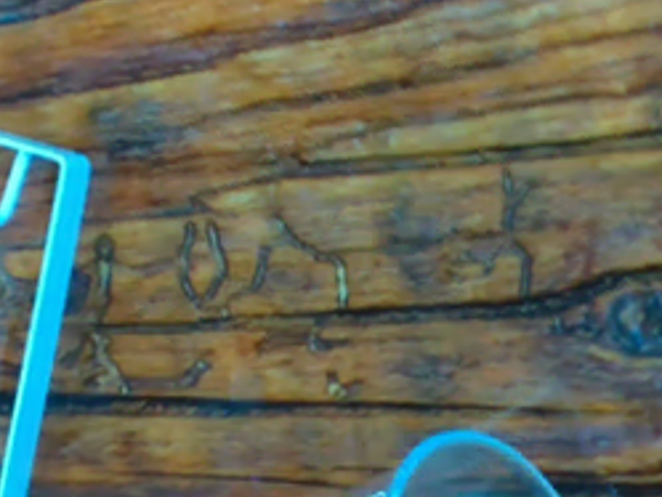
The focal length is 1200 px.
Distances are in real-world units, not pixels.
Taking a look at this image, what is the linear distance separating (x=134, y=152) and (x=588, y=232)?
150 millimetres

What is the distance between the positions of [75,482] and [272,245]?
0.112m

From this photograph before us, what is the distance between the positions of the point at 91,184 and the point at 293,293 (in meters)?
0.081

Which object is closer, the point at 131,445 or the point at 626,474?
the point at 626,474

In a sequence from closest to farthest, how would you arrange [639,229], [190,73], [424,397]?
1. [639,229]
2. [424,397]
3. [190,73]

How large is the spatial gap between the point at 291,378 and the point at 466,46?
4.53 inches

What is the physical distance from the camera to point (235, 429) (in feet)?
1.262

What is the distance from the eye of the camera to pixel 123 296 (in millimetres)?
398

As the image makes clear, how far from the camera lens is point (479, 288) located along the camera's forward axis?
0.351 meters

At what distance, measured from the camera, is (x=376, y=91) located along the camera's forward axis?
36.1 cm

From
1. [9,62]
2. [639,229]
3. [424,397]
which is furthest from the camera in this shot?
[9,62]

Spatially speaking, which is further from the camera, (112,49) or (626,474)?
(112,49)

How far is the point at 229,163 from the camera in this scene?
1.249 feet

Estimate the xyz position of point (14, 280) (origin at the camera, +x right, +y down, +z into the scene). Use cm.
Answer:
(-11.0, 1.1, 41.5)

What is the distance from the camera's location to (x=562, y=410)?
0.344 metres

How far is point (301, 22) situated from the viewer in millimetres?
368

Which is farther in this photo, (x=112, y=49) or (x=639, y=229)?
(x=112, y=49)

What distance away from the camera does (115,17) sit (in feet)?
1.293

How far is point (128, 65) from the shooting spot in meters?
0.393

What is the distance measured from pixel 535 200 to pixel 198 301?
0.376 ft

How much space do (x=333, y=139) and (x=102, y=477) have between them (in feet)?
0.463

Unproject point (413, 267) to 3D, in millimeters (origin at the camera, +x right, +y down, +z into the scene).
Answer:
(25, 6, 359)

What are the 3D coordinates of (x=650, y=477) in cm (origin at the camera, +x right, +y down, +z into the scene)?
(8.9, 6.4, 33.5)
